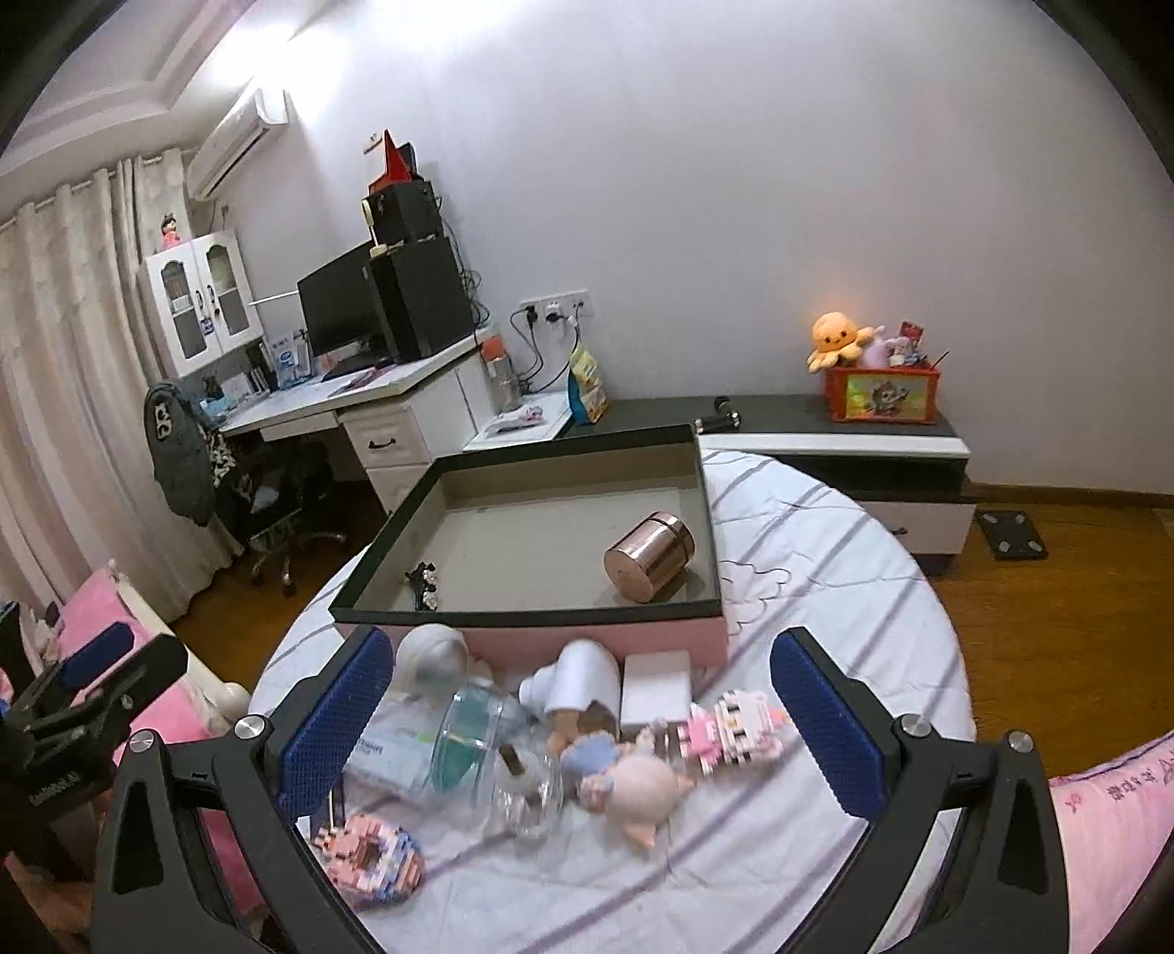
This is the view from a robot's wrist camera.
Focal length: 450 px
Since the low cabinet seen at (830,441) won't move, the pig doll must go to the right in the image to meet it.
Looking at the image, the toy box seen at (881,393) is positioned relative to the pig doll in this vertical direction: up.
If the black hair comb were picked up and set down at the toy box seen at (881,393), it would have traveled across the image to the right.
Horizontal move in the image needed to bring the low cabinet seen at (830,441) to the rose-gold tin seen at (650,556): left.
